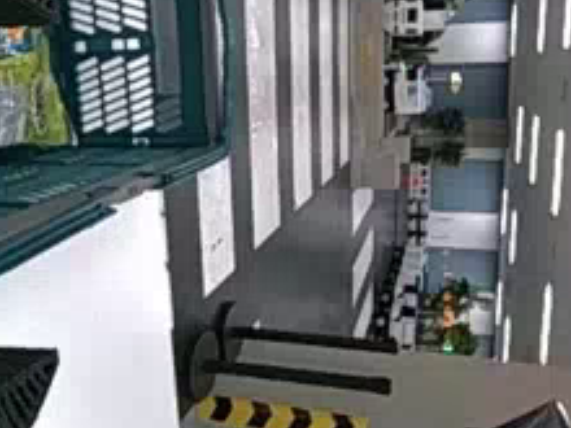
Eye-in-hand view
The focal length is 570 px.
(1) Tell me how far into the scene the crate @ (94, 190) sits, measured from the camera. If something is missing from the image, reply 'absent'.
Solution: I'd say 0.33 metres.
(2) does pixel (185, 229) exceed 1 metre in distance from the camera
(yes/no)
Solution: yes
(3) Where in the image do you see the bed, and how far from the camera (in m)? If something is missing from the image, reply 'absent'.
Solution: absent
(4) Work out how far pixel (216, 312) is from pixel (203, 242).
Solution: Around 0.43 metres, point to point.
